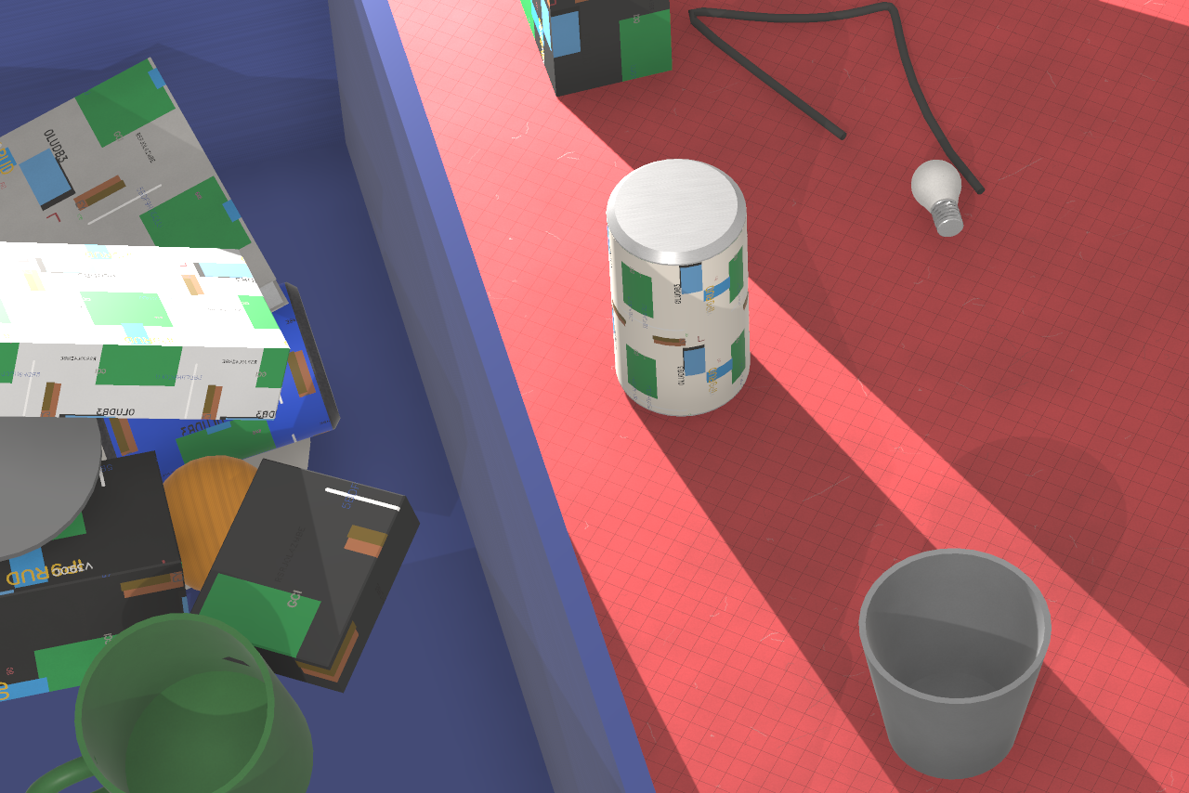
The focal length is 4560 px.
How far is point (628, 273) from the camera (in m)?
2.146
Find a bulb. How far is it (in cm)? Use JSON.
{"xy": [939, 194], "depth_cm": 227.6}
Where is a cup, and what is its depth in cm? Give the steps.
Location: (954, 657)
Endpoints: (933, 550), (994, 766)
Size in pixels = √((994 - 933)² + (766 - 550)²) = 224 px
Real size ≈ 10.3 cm
Distance from the camera = focal length × real size / size in pixels = 4560 × 10.3 / 224 = 209.7 cm
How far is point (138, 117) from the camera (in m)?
2.206
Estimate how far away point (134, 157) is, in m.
2.191
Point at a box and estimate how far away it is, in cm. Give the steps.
Location: (308, 570)
Endpoints: (264, 659), (344, 480)
Size in pixels = √((344 - 264)² + (659 - 480)²) = 196 px
Real size ≈ 8.8 cm
Distance from the camera = focal length × real size / size in pixels = 4560 × 8.8 / 196 = 204.7 cm
